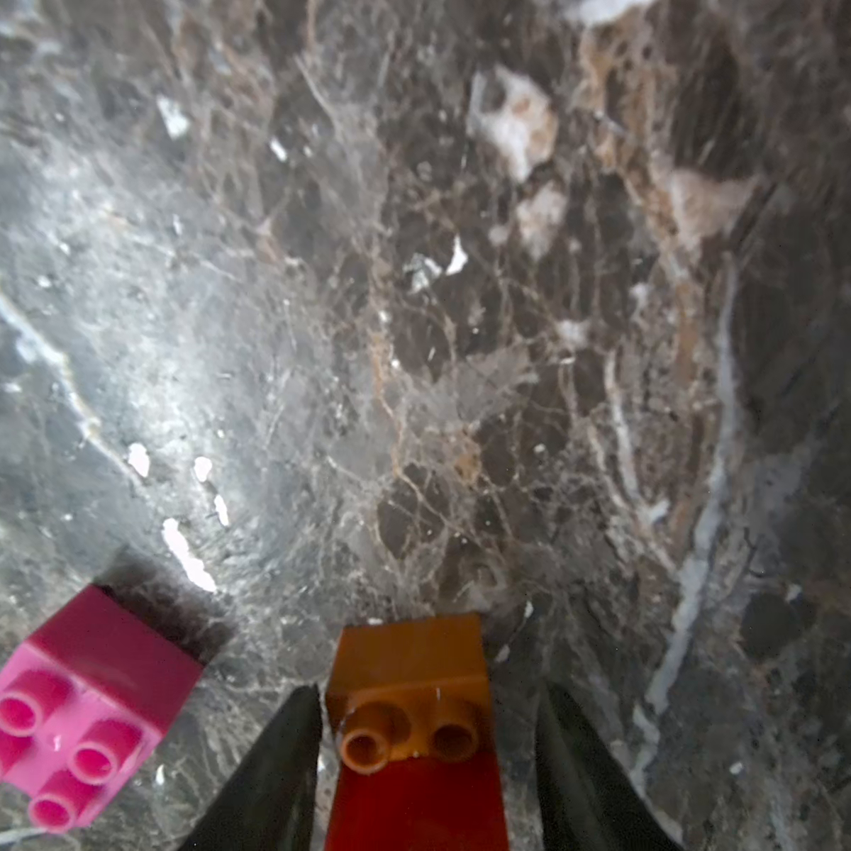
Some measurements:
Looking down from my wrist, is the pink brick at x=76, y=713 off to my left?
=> Yes.
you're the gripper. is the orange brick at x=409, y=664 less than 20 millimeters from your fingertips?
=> Yes.
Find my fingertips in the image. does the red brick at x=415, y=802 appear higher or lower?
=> In the image, the red brick at x=415, y=802 appears lower than the fingertips.
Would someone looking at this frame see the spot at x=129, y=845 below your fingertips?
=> Yes.
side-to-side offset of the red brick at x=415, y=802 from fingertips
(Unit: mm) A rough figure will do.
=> Left 1 millimeter.
